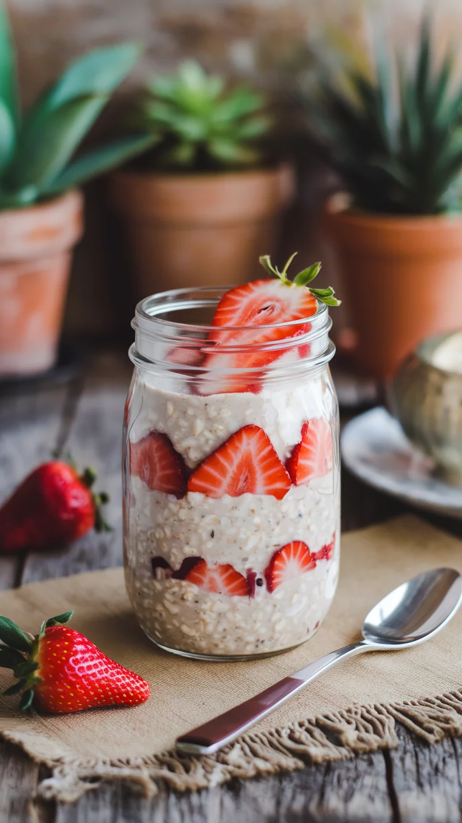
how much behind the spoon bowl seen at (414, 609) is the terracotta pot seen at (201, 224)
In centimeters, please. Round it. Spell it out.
thirty-one centimetres
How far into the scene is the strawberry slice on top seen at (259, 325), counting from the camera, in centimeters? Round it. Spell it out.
forty-six centimetres
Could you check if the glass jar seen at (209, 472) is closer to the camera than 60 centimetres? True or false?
true
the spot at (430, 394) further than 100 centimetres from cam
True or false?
false
